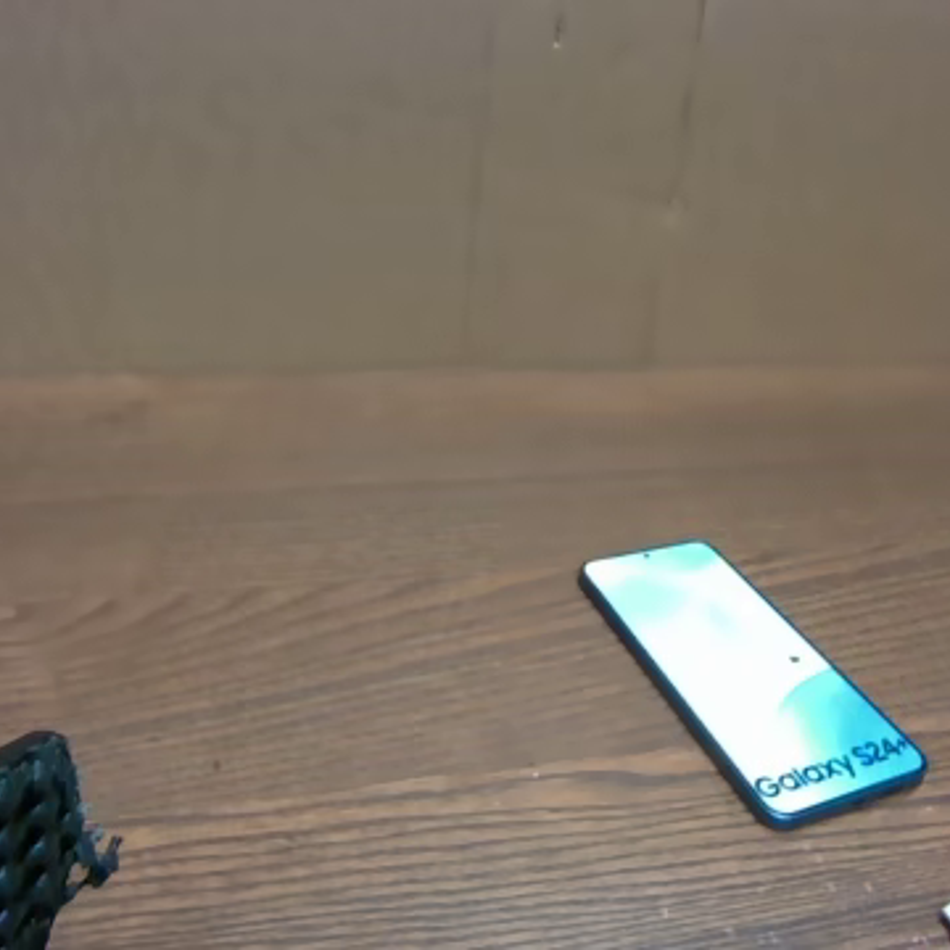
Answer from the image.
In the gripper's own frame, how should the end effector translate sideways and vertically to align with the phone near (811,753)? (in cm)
Right 12 cm, down 16 cm.
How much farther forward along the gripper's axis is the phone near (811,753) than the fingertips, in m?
0.17 m.
